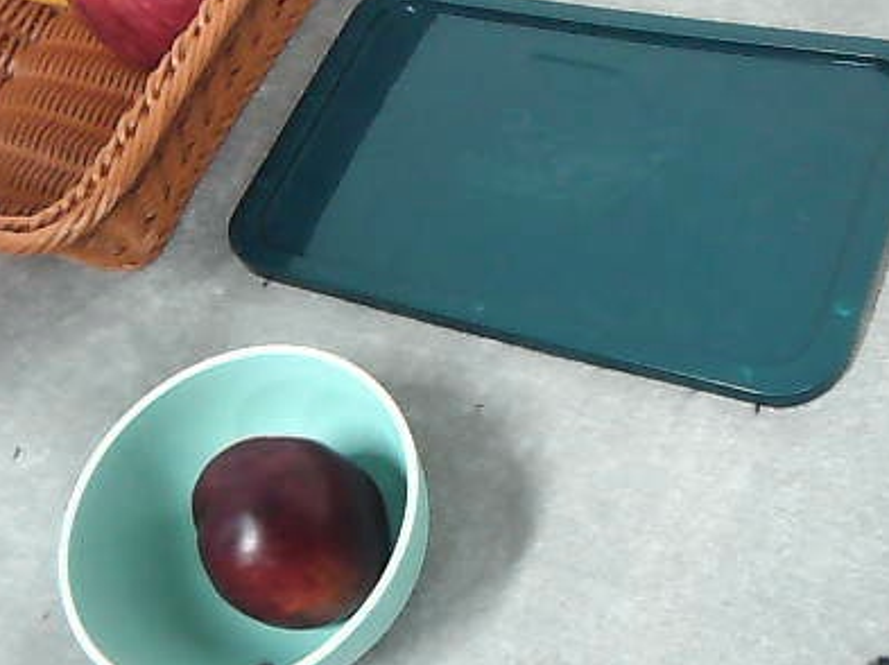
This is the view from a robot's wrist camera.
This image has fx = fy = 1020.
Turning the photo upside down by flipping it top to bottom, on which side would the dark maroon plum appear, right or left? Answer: left
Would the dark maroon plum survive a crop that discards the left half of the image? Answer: no
